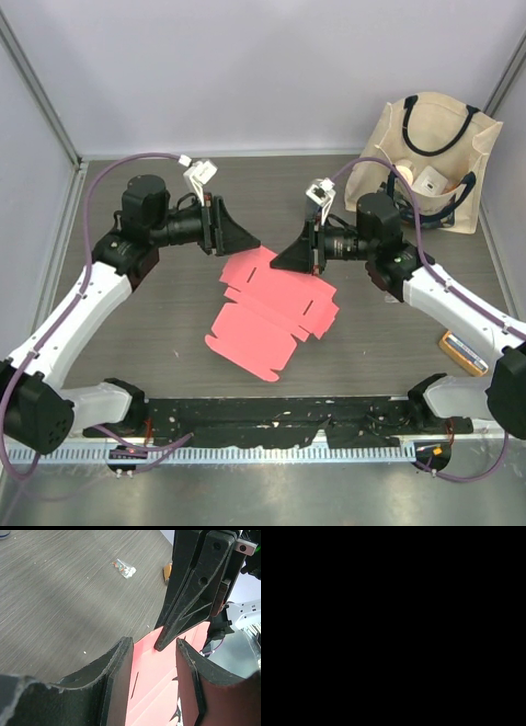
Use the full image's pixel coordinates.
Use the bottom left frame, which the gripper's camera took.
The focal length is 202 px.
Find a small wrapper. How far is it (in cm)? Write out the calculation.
Position in the image: (125, 568)
Edges: (116, 559), (132, 575)
Apparent size = √((132 - 116)² + (575 - 559)²) = 23 px
True size ≈ 5.8 cm
Depth = focal length · true size / apparent size = 202 · 5.8 / 23 = 50.9 cm
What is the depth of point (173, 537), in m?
0.738
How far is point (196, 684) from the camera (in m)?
0.071
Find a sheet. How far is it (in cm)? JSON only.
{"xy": [152, 686], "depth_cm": 24.9}
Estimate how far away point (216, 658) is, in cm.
69.0
